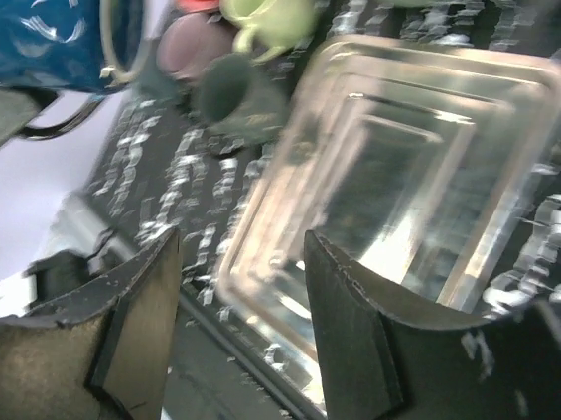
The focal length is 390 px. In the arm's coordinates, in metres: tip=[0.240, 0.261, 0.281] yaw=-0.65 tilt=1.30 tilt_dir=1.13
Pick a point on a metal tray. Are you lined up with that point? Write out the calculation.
Metal tray: at (412, 147)
Where the gripper would land, going straight down: (428, 289)
Gap right in the image: about 0.008 m (as if seen from straight overhead; perspective puts the point's pixel left of the landing spot)
Gap up in the image: about 0.137 m
Image right, in the arm's axes = (cos(yaw), sin(yaw)) = (cos(-0.65), sin(-0.65)) = (0.796, -0.605)
Image up, in the arm's axes = (-sin(yaw), cos(yaw)) = (0.605, 0.796)
Move = gap right * image right + gap up * image up = 0.008 * (0.796, -0.605) + 0.137 * (0.605, 0.796) = (0.089, 0.104) m
New position = tip + move = (0.240, 0.261) + (0.089, 0.104) = (0.329, 0.365) m
Length of the move = sqrt(0.089^2 + 0.104^2) = 0.137 m
Lined up (within 0.02 m)? 0.137 >= 0.02, so no
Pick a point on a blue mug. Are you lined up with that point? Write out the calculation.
Blue mug: at (48, 16)
Where the gripper would land, going straight down: (428, 289)
Gap right in the image: about -0.040 m
Gap up in the image: about 0.081 m
Image right, in the arm's axes = (cos(yaw), sin(yaw)) = (cos(-0.65), sin(-0.65)) = (0.796, -0.605)
Image up, in the arm's axes = (-sin(yaw), cos(yaw)) = (0.605, 0.796)
Move = gap right * image right + gap up * image up = -0.040 * (0.796, -0.605) + 0.081 * (0.605, 0.796) = (0.017, 0.089) m
New position = tip + move = (0.240, 0.261) + (0.017, 0.089) = (0.257, 0.350) m
Length of the move = sqrt(0.017^2 + 0.089^2) = 0.091 m
Lined up (within 0.02 m)? 0.091 >= 0.02, so no
